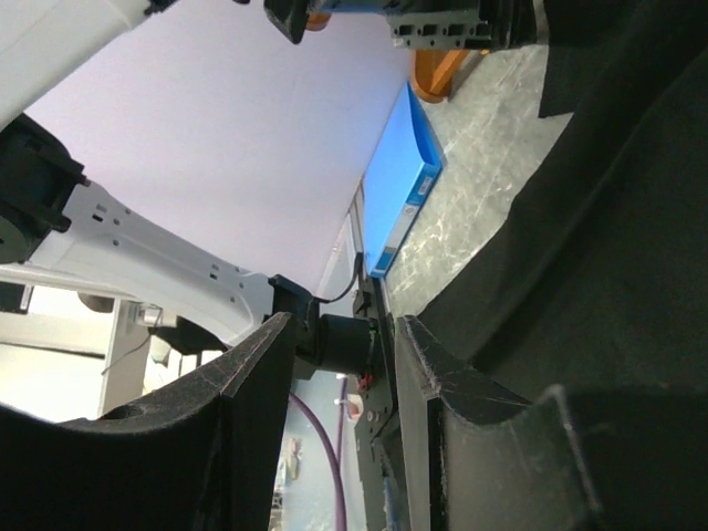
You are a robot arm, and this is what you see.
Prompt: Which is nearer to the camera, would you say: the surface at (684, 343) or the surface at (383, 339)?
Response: the surface at (684, 343)

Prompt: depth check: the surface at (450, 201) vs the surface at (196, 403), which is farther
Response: the surface at (450, 201)

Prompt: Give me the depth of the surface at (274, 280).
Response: 491 mm

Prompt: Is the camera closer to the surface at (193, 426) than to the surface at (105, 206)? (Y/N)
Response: Y

